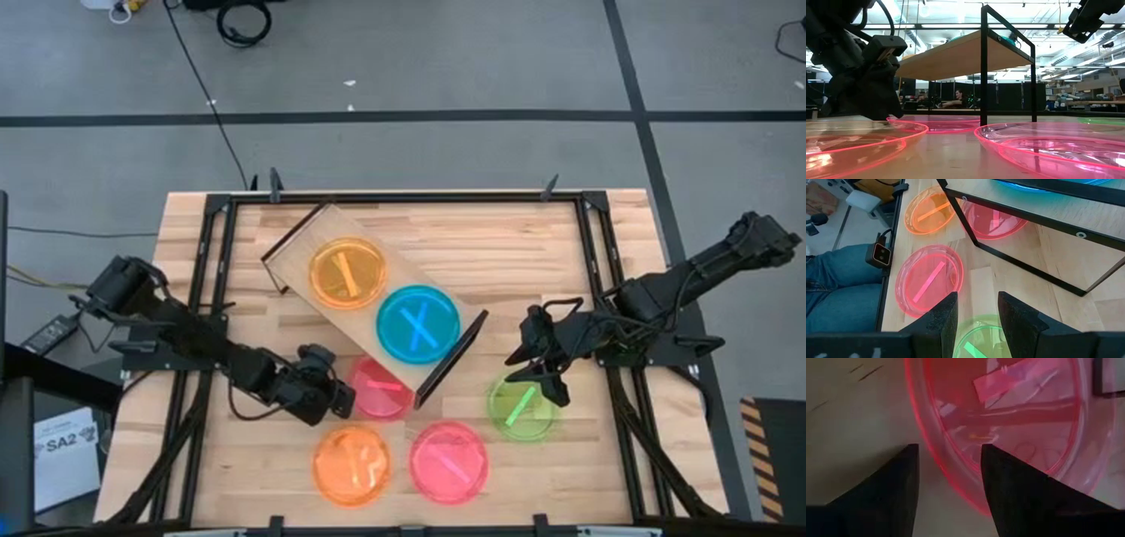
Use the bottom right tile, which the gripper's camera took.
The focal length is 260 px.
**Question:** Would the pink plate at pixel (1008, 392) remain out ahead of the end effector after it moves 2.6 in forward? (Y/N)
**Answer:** N.

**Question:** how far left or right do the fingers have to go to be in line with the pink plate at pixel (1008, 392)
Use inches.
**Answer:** My estimate is 1.3 in right.

